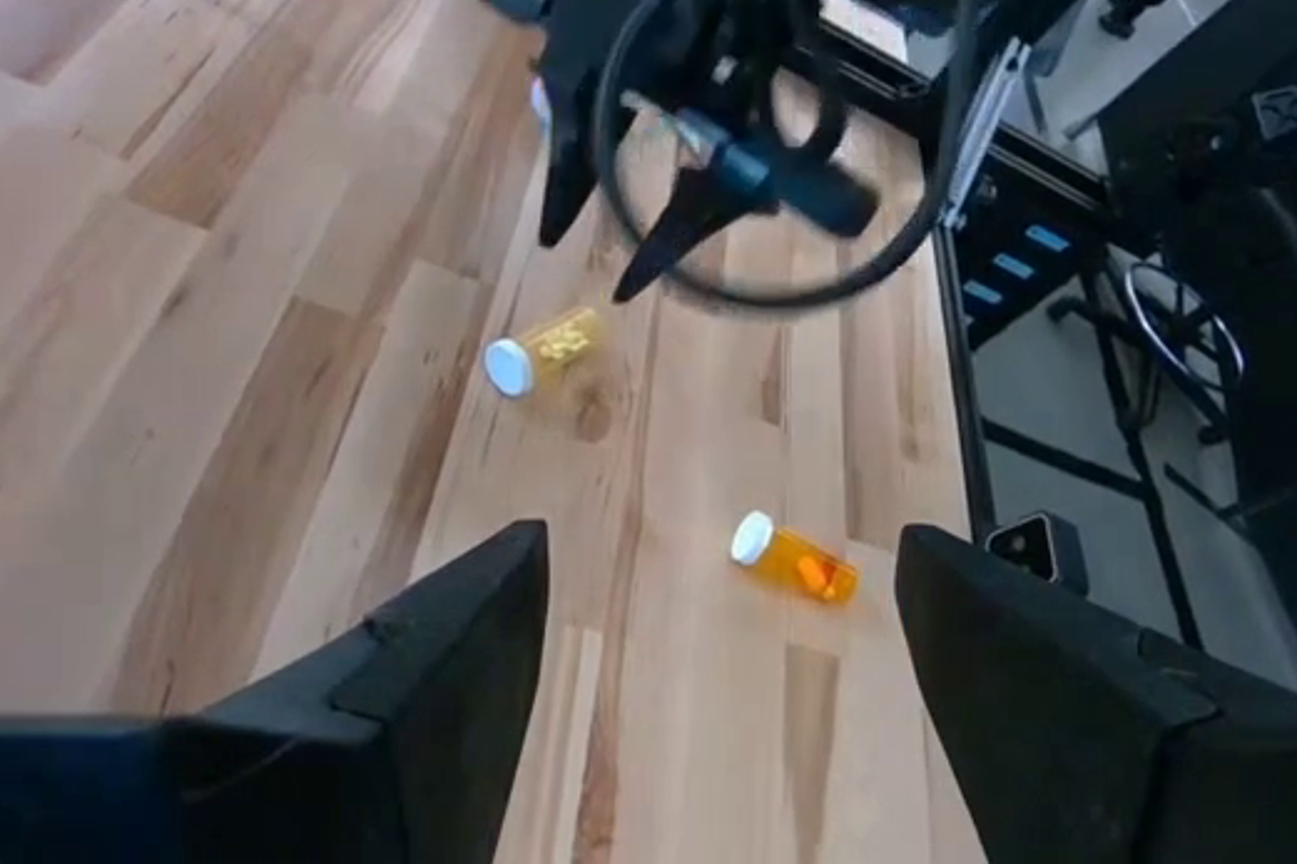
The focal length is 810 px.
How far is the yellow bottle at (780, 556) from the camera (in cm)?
42.0
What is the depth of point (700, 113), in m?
0.334
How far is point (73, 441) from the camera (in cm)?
30.0
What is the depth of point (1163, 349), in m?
2.353
